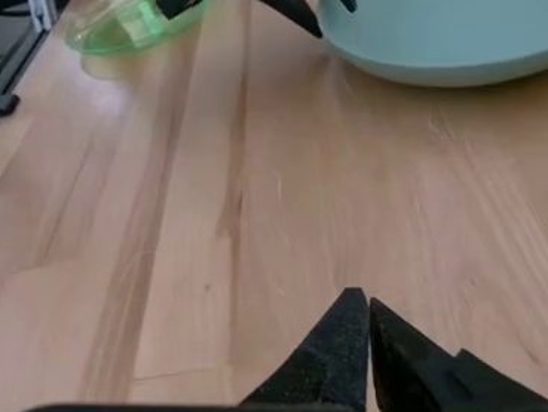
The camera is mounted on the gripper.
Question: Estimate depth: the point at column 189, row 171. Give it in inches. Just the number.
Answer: 11.8

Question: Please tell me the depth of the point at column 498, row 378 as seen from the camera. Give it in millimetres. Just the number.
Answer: 63

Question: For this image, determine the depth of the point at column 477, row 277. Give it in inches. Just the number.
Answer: 7.6

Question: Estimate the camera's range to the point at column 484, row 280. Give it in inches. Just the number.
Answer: 7.5

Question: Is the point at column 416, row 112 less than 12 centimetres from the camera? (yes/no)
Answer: no

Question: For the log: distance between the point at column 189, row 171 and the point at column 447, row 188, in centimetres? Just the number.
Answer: 15.4

